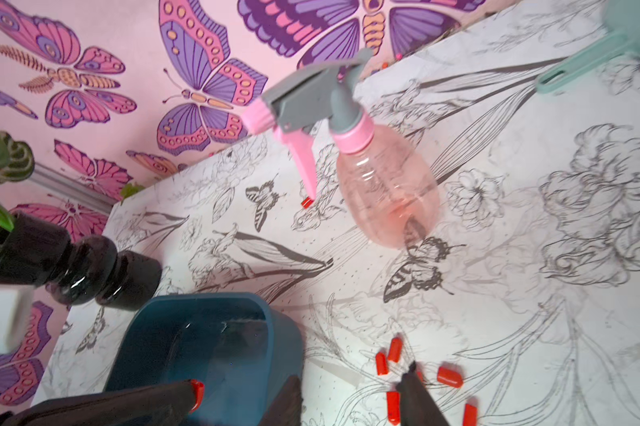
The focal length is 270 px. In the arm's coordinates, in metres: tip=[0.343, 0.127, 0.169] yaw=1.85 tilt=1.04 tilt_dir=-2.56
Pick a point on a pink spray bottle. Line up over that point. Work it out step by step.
Pink spray bottle: at (388, 184)
Where the gripper would land: (439, 395)
Offset right in the image ≈ -0.002 m
Offset up in the image ≈ 0.135 m
Image right, in the arm's axes = (cos(yaw), sin(yaw)) = (cos(1.85), sin(1.85)) = (-0.276, 0.961)
Image up, in the arm's axes = (-sin(yaw), cos(yaw)) = (-0.961, -0.276)
Move = offset right · image right + offset up · image up = -0.002 · (-0.276, 0.961) + 0.135 · (-0.961, -0.276) = (-0.129, -0.039) m
Target = tip + move = (0.343, 0.127) + (-0.129, -0.039) = (0.214, 0.088) m
Length of the move = √((-0.129)² + (-0.039)²) = 0.135 m
Lined up already (within 0.02 m)? 0.135 ≥ 0.02, so no
